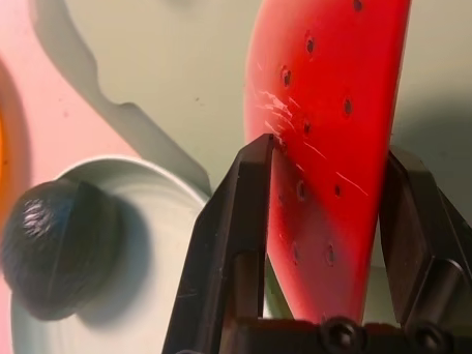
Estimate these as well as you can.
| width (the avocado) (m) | 0.058 |
